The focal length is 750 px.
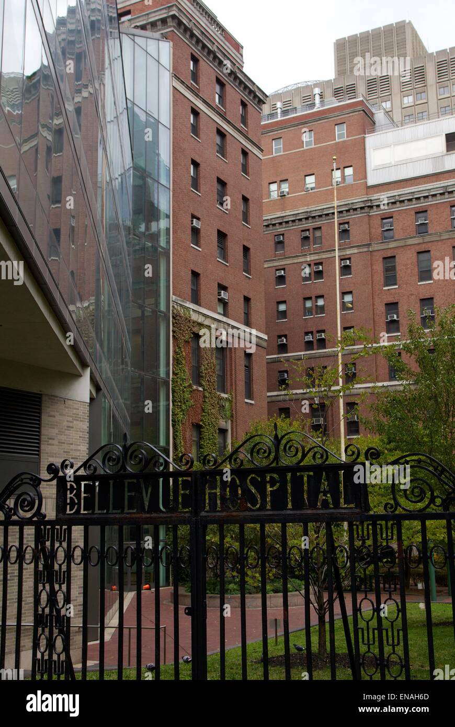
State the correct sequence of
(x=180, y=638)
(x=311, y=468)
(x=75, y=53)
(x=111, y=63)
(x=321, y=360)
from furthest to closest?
(x=321, y=360), (x=111, y=63), (x=180, y=638), (x=75, y=53), (x=311, y=468)

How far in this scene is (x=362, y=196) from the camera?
57.1 metres

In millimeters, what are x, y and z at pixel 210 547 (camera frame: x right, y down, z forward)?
(-151, 1635, 6691)

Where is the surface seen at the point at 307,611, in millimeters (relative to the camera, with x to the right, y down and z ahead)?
(589, 1834, 5559)

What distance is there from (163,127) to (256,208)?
36.0ft

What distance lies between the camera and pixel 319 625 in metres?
13.9

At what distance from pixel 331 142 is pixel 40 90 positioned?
174 ft

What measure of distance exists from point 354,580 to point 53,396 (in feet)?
36.1

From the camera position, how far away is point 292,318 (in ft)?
189

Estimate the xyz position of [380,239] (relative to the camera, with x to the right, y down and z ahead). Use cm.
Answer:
(1141, -923, 5612)

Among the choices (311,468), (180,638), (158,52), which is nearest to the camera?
(311,468)

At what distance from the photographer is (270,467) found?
19.5 feet

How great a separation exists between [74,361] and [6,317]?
338 centimetres

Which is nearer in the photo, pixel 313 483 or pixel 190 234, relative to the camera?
pixel 313 483

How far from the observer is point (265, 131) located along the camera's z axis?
6334cm

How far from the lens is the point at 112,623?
19922 mm

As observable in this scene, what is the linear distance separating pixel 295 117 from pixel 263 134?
9.85 feet

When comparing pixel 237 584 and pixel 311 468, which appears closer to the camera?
pixel 311 468

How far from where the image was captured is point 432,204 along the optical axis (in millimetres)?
54656

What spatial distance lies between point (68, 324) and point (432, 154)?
49.1 m

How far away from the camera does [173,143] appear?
37.4m

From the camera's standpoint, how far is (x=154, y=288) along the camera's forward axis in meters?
34.0

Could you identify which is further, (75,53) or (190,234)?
(190,234)
